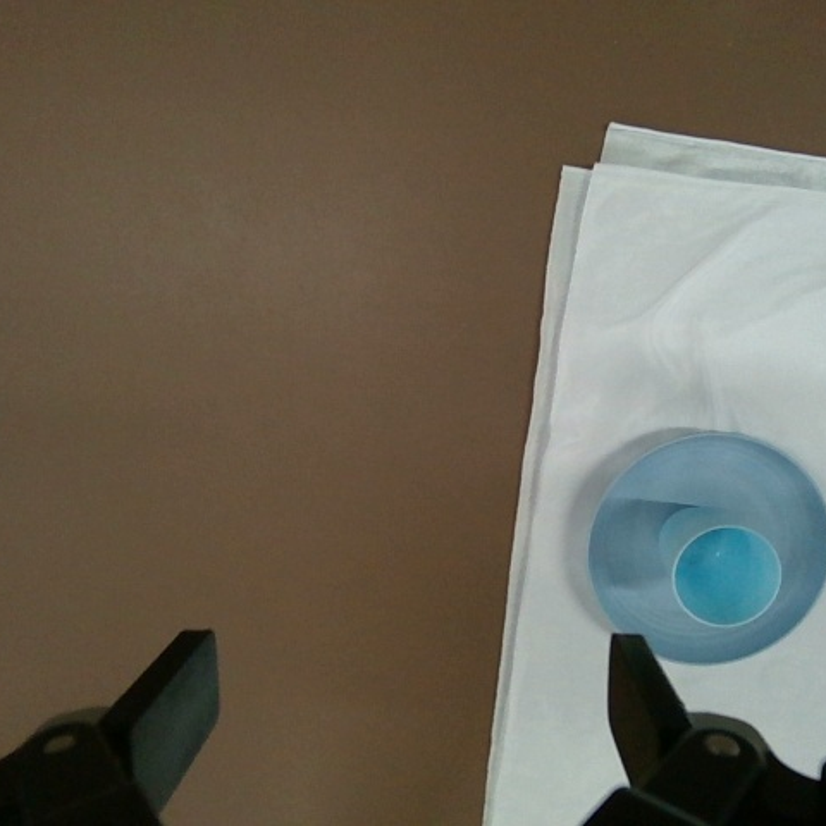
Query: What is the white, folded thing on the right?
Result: It is a piece of cloth.
Query: How far forward, along the gripper's axis, is the blue plate at [637, 536] from the tips of the jaws? I need it in cm. Digits only.
Result: 38.7
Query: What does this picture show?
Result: A robot gripper is over a brown surface with a folded white cloth that has a blue dish and a small cup on it.
Query: 83 centimetres forward along the gripper axis — would that still leave it short of the blue cup at [727, 575]?
Result: No
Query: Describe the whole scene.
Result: A plain brown surface fills most of the view, with a folded white cloth lying on the right side. A round blue dish rests on the cloth, and a small blue cup stands inside it. Two dark gripper fingers reach in from the bottom of the photo.
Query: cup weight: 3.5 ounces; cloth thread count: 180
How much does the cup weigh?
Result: The cup weighs 3.5 ounces.
